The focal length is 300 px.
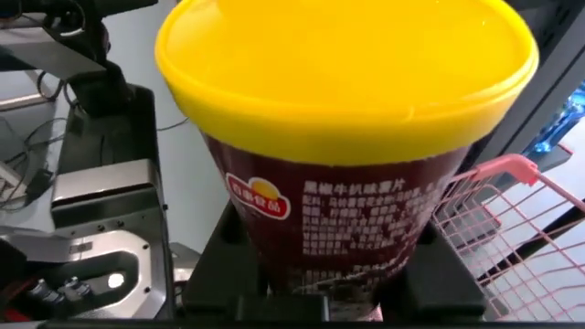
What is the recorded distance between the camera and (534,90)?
13.72 inches

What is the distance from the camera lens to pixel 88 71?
44.8 cm

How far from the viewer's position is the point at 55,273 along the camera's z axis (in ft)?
1.130

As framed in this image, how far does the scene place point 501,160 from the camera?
39.4cm

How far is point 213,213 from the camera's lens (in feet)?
3.574

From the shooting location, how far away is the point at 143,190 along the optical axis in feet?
1.386

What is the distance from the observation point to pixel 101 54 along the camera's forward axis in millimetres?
446

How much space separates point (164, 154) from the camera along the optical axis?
1.269 meters
